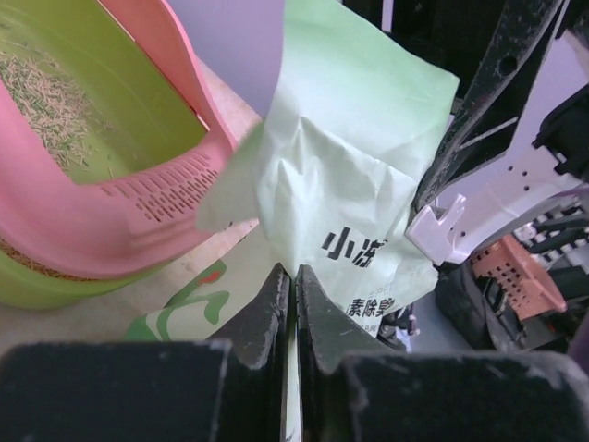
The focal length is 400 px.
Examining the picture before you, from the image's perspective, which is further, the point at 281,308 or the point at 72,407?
the point at 281,308

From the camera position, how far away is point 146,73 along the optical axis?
17.46 inches

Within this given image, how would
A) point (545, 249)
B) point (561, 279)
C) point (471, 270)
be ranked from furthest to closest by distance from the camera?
point (561, 279) > point (545, 249) > point (471, 270)

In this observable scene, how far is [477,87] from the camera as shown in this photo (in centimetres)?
19.7

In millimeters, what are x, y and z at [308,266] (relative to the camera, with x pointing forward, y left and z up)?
(142, -5, -16)

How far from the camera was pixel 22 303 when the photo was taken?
25.9cm

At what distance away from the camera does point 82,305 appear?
0.32 meters

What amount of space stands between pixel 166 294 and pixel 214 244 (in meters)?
0.10

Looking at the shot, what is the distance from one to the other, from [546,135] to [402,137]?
0.44 m

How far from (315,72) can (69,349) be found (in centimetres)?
12.4

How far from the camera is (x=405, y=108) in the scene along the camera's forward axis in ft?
0.52

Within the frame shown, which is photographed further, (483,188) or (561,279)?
(561,279)

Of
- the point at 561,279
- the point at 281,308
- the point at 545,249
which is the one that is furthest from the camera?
the point at 561,279

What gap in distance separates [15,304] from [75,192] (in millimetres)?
96

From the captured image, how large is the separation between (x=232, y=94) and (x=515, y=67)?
2.048 ft

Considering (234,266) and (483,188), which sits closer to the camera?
(234,266)

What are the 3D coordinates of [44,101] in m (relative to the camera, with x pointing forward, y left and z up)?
(0.402, 0.254, 0.122)

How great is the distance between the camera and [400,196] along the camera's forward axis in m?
0.16

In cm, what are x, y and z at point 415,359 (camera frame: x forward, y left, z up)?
(3.3, -1.0, -1.1)

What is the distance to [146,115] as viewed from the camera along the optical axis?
459mm

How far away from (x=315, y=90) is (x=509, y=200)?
48.3 cm

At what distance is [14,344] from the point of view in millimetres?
267

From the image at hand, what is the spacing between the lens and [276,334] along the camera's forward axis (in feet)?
0.28
